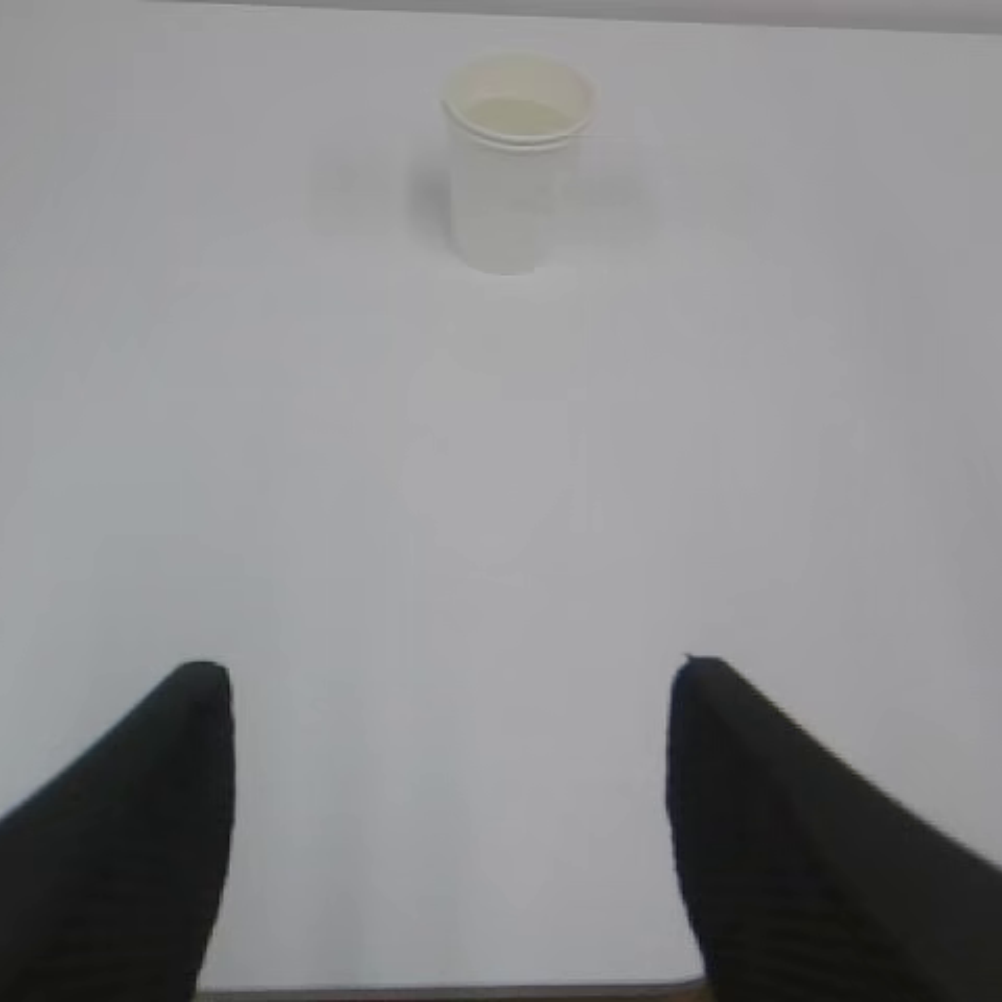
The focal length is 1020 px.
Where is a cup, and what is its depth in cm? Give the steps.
Pixel: (514, 105)
Endpoints: (468, 263), (532, 56)
Size in pixels = √((532 − 468)² + (263 − 56)²) = 217 px
True size ≈ 10.4 cm
Distance = focal length × true size / size in pixels = 1020 × 10.4 / 217 = 48.9 cm
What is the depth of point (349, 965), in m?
0.32
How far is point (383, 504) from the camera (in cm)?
43.9
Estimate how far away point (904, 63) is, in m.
0.68
